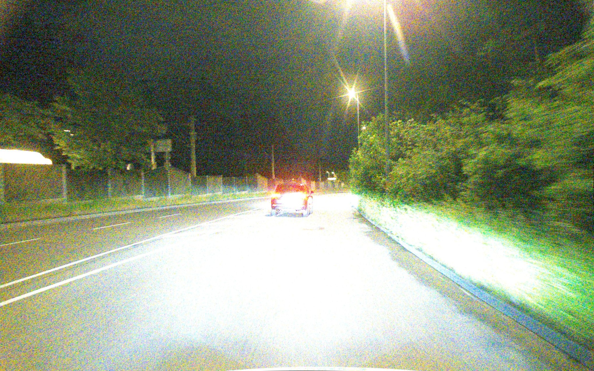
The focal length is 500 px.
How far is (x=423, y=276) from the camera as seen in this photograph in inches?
348

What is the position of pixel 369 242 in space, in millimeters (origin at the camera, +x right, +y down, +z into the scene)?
(1886, 1585, 13903)

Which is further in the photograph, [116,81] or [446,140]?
[116,81]

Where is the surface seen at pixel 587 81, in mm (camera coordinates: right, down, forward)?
(3033, -1024, 5295)

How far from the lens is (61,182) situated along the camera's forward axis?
76.5ft

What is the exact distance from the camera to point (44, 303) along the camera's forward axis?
650cm

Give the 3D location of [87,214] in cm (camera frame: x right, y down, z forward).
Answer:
(-974, 137, 2270)

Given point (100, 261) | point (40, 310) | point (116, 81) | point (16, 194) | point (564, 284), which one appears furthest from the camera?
point (116, 81)

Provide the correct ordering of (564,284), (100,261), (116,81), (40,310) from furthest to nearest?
(116,81)
(100,261)
(40,310)
(564,284)

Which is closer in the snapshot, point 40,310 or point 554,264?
point 554,264

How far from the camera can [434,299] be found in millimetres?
7051

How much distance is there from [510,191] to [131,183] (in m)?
24.9

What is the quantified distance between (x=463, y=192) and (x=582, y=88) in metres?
8.45

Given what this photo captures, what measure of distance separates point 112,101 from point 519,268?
25090mm

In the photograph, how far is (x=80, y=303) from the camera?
255 inches

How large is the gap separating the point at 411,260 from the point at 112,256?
633cm

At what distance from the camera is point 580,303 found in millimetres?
4697

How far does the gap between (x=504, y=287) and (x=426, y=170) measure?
27.2 ft

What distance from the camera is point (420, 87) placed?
54695 millimetres

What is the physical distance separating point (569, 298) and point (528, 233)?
2.10m

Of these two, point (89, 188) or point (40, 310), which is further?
point (89, 188)

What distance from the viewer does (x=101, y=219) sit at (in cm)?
2261

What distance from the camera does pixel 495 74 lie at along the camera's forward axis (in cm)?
3432
